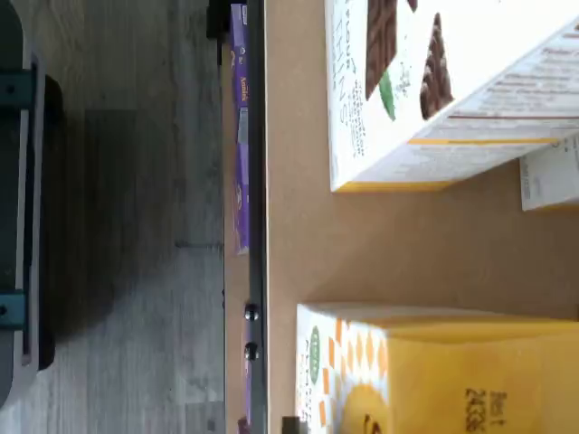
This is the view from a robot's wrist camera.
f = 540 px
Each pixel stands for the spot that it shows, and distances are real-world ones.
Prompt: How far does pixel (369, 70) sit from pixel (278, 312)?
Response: About 113 mm

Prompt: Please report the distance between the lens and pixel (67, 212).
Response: About 915 mm

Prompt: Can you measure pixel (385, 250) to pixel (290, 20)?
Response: About 116 mm

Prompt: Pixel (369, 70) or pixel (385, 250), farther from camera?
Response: Pixel (385, 250)

